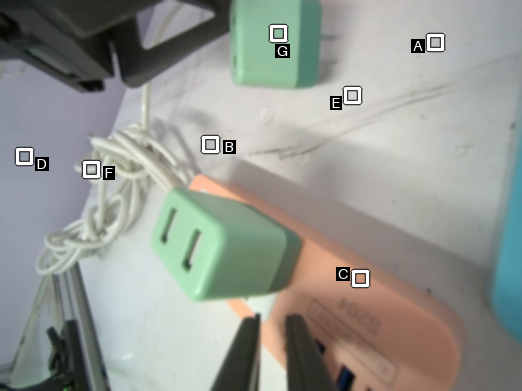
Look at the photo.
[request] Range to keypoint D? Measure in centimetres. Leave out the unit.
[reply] 42.4
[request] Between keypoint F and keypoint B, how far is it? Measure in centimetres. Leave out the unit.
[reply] 17.4
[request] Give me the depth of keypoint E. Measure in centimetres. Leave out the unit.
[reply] 13.3
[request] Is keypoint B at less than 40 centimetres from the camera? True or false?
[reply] true
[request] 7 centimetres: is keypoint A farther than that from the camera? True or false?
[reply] true
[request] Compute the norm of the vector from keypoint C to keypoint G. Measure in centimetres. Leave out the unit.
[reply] 11.7
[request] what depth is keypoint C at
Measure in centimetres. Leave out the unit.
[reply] 8.9
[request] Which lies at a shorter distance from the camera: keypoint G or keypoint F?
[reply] keypoint G
